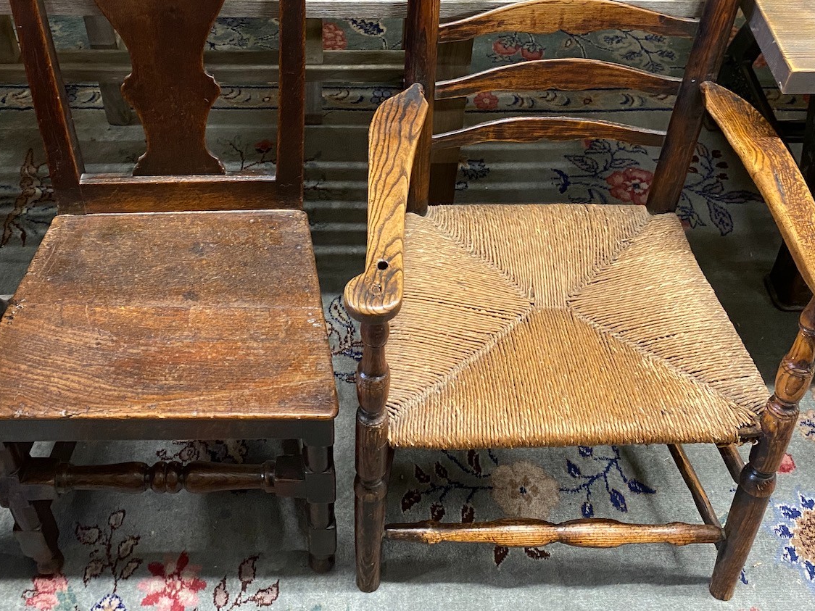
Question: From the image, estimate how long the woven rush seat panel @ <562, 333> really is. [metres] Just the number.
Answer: 0.50

